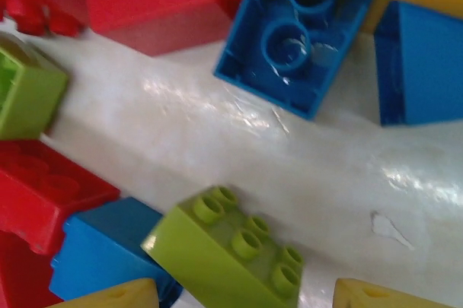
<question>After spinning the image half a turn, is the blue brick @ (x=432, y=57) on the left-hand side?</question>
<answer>yes</answer>
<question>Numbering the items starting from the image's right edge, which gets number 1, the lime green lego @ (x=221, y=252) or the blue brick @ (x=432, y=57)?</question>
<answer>the blue brick</answer>
